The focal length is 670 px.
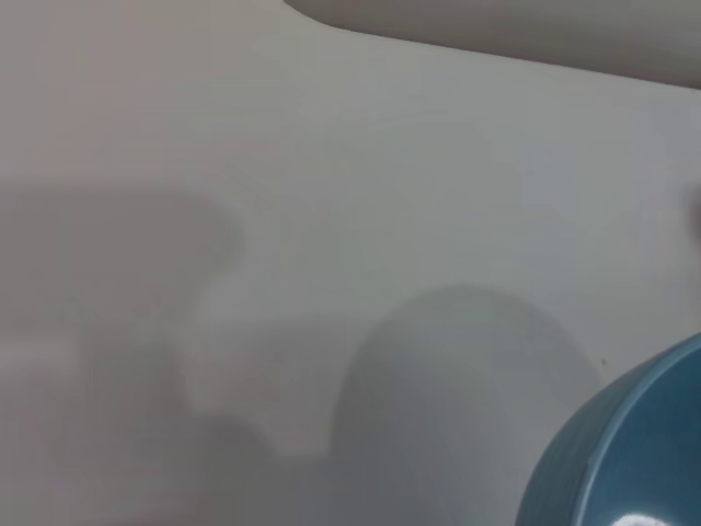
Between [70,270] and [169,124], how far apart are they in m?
0.074

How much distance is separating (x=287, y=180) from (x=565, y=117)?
0.606 feet

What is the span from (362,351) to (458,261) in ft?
0.233

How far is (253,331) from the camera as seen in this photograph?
0.255 meters

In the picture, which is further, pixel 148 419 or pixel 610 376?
pixel 610 376

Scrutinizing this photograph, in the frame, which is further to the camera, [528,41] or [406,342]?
[528,41]

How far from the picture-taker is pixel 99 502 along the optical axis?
0.698ft

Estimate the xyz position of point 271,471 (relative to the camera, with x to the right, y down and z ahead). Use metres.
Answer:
(-0.026, 0.073, 0.239)

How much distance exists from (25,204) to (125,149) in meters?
0.043

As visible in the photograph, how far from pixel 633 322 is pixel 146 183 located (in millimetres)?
249

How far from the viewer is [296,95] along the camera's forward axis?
0.306 m

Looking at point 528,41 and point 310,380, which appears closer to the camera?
point 310,380

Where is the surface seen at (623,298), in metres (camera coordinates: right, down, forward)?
(0.146, 0.017, 0.349)

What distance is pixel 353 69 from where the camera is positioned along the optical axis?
12.89 inches

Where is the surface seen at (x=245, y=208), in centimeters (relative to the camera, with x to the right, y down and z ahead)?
(-4.0, -2.4, 27.4)

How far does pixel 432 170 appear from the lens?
1.067ft

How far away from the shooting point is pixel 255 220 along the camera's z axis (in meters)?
0.274

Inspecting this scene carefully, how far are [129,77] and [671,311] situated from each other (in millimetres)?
295

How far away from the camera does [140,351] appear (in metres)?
0.235

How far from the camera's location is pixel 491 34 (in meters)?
0.389

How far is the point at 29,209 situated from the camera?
0.237 m
